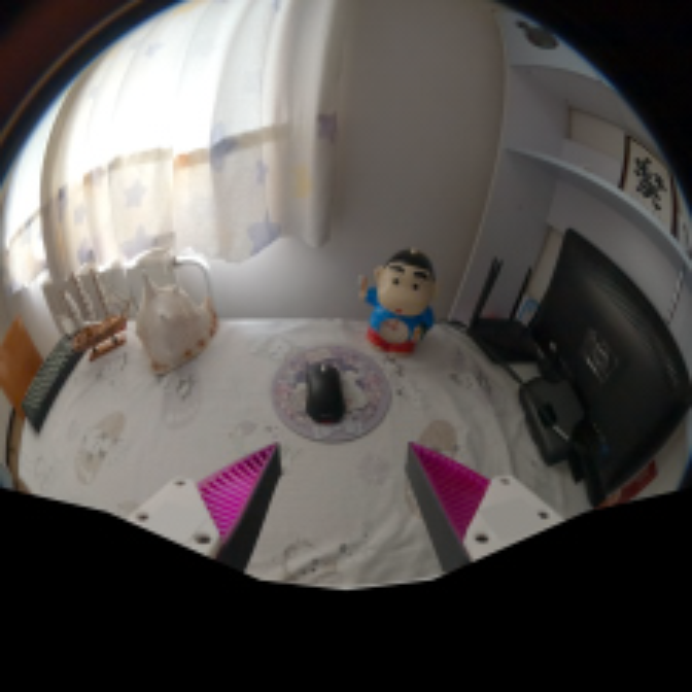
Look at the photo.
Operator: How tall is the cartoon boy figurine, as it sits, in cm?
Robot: about 21.5 centimeters
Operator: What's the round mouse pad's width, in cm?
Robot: about 22.4 centimeters
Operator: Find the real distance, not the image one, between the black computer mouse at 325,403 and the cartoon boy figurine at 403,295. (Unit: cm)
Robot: about 23.6 centimeters
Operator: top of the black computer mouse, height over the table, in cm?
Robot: about 3.1 centimeters
